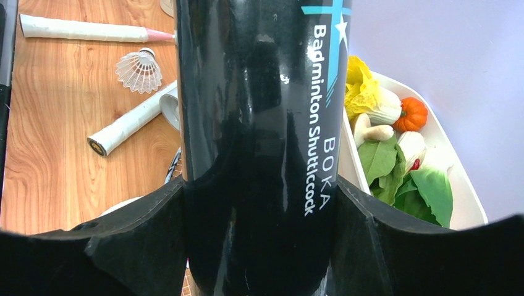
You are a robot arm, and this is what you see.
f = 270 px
Is the white tube near [39, 27] on the left or right of the gripper as seen in the photo?
Left

Estimate the straight-line distance from the gripper tips to the black tube near [262, 47].
3.4 inches

How far forward is the white tube near [39, 27], measured from the fingertips along where the gripper points?
11.2 inches

